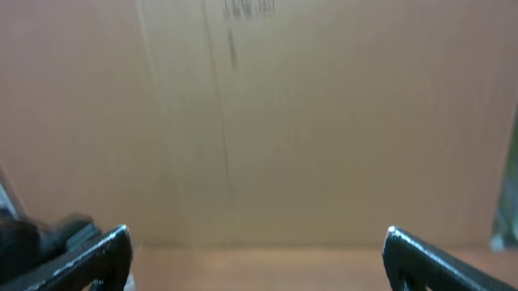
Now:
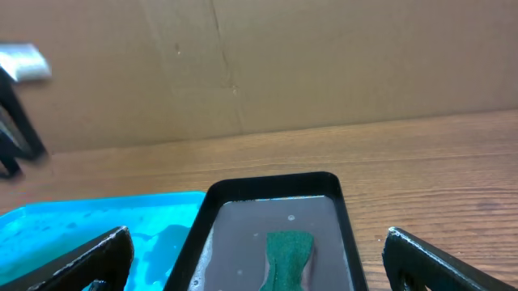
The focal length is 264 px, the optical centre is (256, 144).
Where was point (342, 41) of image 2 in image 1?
[326, 191]
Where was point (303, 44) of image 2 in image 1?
[295, 190]
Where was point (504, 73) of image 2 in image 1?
[446, 223]
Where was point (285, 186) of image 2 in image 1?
out of view
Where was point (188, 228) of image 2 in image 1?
out of view
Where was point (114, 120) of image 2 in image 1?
[131, 228]
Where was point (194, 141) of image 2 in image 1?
[200, 252]
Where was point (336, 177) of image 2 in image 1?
out of view
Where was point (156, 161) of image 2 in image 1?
[167, 274]
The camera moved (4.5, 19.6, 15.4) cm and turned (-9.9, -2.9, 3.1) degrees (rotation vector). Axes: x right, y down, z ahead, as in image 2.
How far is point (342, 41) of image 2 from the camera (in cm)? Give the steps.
Same point in image 1: (326, 191)
Lens distortion: small
With the camera's turn undone = (326, 191) rotated by (9.9, 2.9, -3.1) degrees = (341, 141)
Shift in y = 141 - 41 = 100 px
Pixels from centre = 141 - 144 = -3 px
Depth = (focal length · move down - pixels from centre · move ahead) / shift = (264 · 19.6 - (-3) · 15.4) / 100 = (5174.4 - (-46.2)) / 100 = 5220.6 / 100 = 52.2 cm
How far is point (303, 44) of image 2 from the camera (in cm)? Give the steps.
Same point in image 1: (295, 190)
Lens distortion: small
With the camera's turn undone = (295, 190) rotated by (9.9, 2.9, -3.1) degrees = (309, 142)
Shift in y = 142 - 44 = 98 px
Pixels from centre = 142 - 144 = -2 px
Depth = (focal length · move down - pixels from centre · move ahead) / shift = (264 · 19.6 - (-2) · 15.4) / 98 = (5174.4 - (-30.8)) / 98 = 5205.2 / 98 = 53.1 cm
